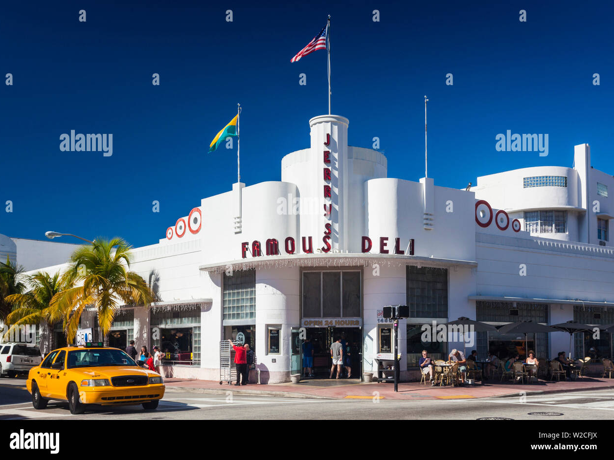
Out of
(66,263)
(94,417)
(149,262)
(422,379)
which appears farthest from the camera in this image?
(66,263)

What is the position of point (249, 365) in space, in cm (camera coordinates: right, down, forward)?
(-214, 505, 2397)

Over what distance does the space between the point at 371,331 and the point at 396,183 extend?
5626mm

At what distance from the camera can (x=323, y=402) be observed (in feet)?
58.2

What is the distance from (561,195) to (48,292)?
94.3ft

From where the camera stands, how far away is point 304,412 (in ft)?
46.1

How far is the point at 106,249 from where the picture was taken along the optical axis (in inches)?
1115

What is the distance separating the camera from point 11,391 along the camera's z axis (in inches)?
865

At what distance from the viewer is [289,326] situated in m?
24.0

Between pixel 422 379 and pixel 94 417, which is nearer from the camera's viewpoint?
pixel 94 417

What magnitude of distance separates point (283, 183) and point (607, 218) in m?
23.1

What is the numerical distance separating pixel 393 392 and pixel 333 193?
7.71 m

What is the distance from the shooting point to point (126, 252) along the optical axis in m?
29.0

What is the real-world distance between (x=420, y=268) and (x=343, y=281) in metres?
3.05

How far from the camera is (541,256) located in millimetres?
29437

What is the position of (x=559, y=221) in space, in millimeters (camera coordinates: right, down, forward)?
(14220, -497, 36456)

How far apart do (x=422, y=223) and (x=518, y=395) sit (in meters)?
7.86

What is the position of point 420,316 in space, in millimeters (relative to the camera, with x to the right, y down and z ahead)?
(4358, 3306, 24823)

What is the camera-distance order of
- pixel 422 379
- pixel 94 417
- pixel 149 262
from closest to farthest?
pixel 94 417, pixel 422 379, pixel 149 262

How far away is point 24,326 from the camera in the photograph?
39.6 metres

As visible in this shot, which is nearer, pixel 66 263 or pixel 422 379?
pixel 422 379

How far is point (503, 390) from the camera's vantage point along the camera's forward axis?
20.3 metres

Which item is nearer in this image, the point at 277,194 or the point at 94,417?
the point at 94,417
